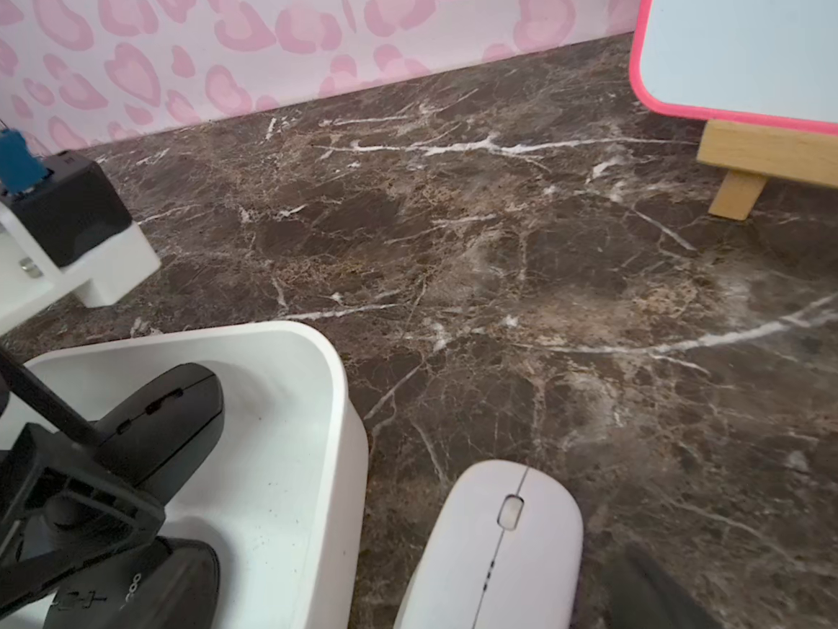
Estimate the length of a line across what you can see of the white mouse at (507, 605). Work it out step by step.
Actual size ≈ 6.1 cm
Opposite edges: (407, 588), (570, 617)
Size in pixels = √((570 − 407)² + (617 − 588)²) = 166 px
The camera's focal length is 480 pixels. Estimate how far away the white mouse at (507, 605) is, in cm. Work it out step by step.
Distance from the camera = focal length × actual size ÷ size in pixels = 480 × 6.1 ÷ 166 = 17.6 cm
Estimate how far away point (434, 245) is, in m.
0.343
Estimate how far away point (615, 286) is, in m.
0.276
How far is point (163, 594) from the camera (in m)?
0.079
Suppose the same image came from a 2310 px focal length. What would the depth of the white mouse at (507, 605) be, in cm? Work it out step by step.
Distance from the camera = focal length × actual size ÷ size in pixels = 2310 × 6.1 ÷ 166 = 84.9 cm
